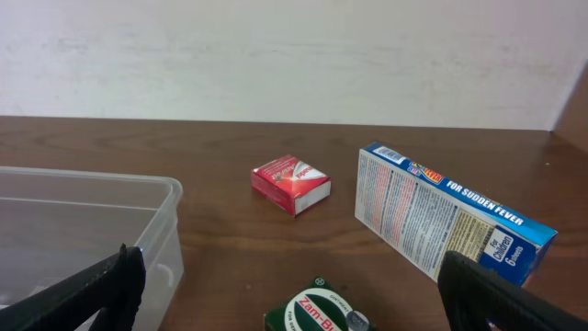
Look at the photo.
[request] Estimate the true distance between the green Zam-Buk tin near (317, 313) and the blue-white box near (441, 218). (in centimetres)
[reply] It comes to 13 centimetres.
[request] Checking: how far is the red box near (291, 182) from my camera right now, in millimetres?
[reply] That's 373 millimetres.
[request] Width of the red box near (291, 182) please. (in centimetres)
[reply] The red box near (291, 182): about 9 centimetres.
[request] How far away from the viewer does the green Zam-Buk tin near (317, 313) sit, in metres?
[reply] The depth is 0.23 metres.
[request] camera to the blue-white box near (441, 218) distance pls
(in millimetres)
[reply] It's 259 millimetres away.
